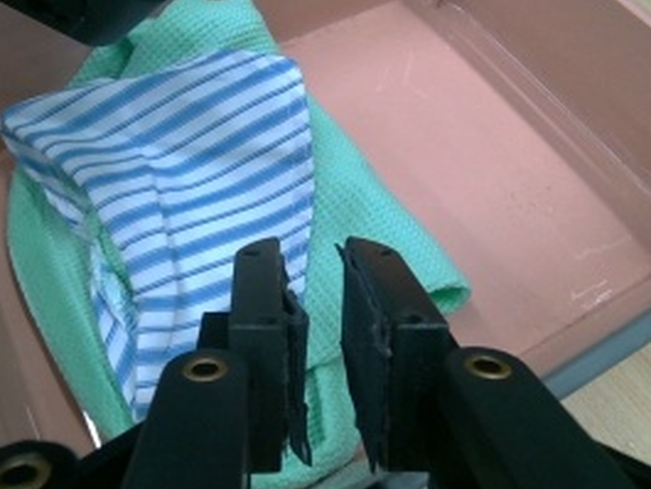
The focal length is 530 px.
Operator: Camera distance of the point at (369, 330) in cm?
Robot: 8.6
Operator: Camera distance of the point at (67, 239) in cm?
Robot: 18.5
Operator: Camera distance of the point at (389, 92) in cm?
Robot: 24.5
Operator: Camera distance of the point at (448, 84) in cm?
Robot: 25.0
Operator: Camera distance of the point at (325, 40) in cm?
Robot: 25.7
Operator: Camera distance of the point at (271, 126) in cm?
Robot: 17.9
Operator: What is the distance between the camera and the point at (583, 414) in cm?
Robot: 19.2
Operator: dist the point at (369, 330) to the point at (448, 84) in cm?
Robot: 19.2
